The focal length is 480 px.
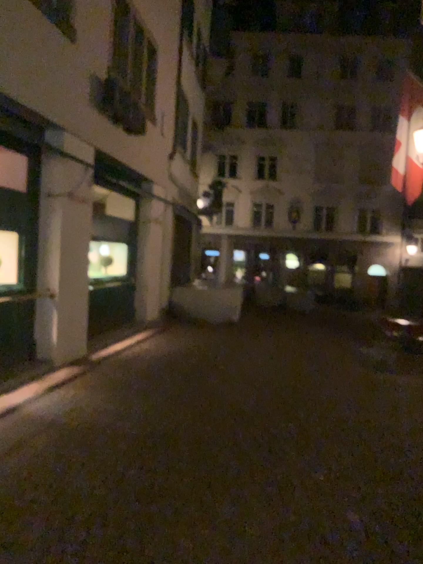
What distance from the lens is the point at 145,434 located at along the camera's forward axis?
428 centimetres

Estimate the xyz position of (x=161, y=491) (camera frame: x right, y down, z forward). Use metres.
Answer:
(-0.34, 1.48, 3.27)

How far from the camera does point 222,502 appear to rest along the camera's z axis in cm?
318

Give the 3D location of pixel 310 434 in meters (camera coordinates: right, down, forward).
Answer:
(0.96, 1.51, 4.56)

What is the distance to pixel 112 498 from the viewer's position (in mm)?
3135

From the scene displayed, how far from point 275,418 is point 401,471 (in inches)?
52.1

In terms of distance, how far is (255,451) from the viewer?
159 inches

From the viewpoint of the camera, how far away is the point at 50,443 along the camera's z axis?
3.91 m

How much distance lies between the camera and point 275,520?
301 cm

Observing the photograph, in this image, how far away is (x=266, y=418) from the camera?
4.86 m

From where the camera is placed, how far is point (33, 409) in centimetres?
459

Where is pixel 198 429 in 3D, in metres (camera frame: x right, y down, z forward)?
(-0.12, 1.44, 4.47)

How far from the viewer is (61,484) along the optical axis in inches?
128

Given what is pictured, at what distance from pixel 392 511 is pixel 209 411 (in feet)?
7.00
